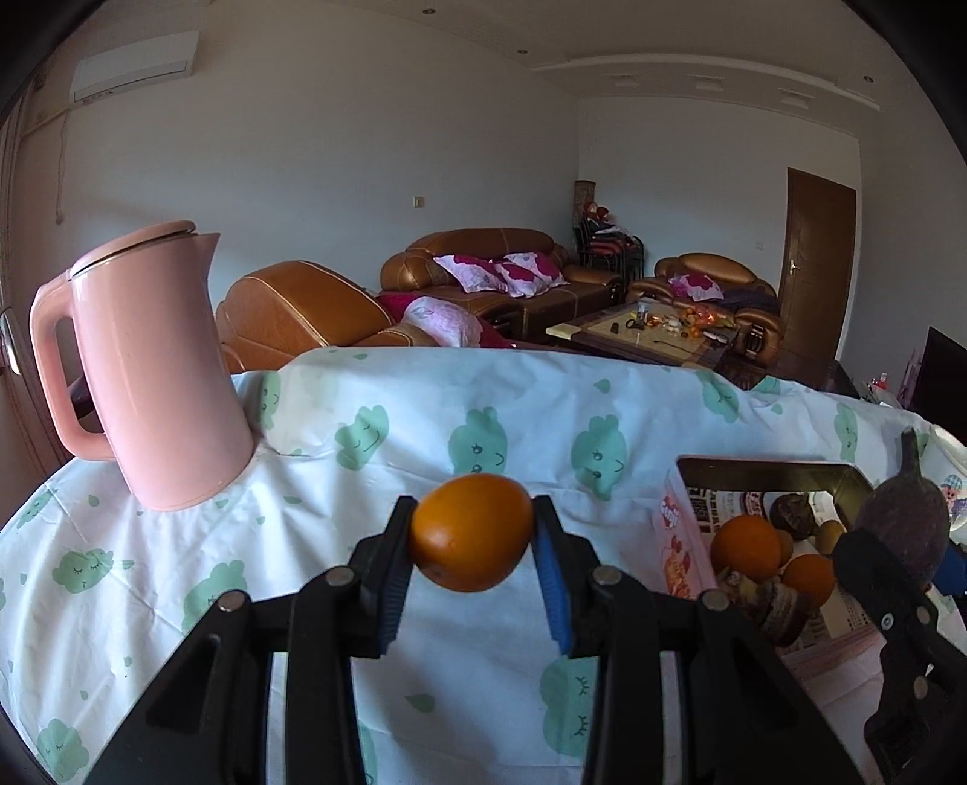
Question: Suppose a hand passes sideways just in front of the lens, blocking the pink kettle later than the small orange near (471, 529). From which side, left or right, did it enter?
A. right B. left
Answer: A. right

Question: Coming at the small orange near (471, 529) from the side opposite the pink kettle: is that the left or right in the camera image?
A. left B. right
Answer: B. right

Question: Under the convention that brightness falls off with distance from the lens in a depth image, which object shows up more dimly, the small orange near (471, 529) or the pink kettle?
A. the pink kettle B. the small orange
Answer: A. the pink kettle

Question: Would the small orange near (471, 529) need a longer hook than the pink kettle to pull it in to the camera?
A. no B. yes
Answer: A. no

